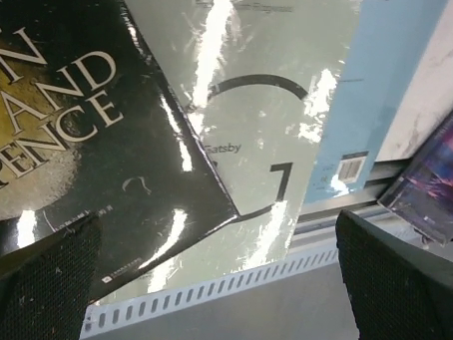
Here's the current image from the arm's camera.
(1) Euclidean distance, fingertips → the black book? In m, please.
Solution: About 0.082 m.
